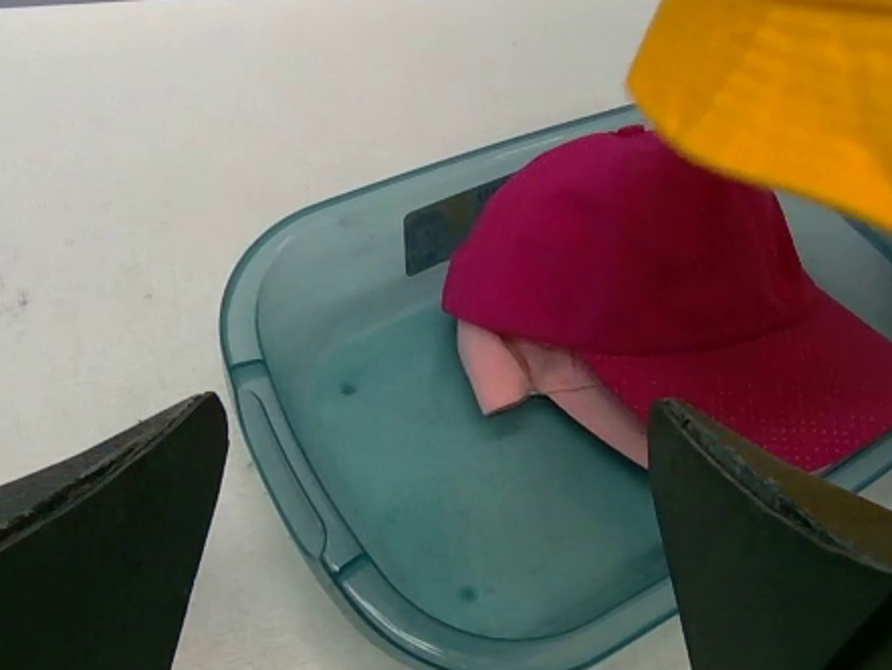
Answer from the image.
If a tool sweeps the magenta brim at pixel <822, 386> rightward in the camera image, does the magenta brim get closer to the magenta cloth hat at pixel <620, 255>? Answer: no
Seen from the wrist camera, should the robot steer its gripper left or right to retreat from the magenta brim? Answer: left
If the rule is 'grab the magenta brim unless it is farther from the camera than the yellow-orange cloth hat at pixel <880, 39>', should the magenta brim be grabbed? Answer: no
To put the yellow-orange cloth hat at pixel <880, 39> dead centre, is aiming the camera a bit more to the right the correct fix? Answer: yes
With one ping from a sonar on the camera, would it pick up the echo off the yellow-orange cloth hat at pixel <880, 39> before the one off the magenta brim? Answer: yes
A tight bounding box around the magenta cloth hat at pixel <620, 255> must grow to also include the yellow-orange cloth hat at pixel <880, 39>. Which side edge has to be pushed outward, the left or right one? Answer: right
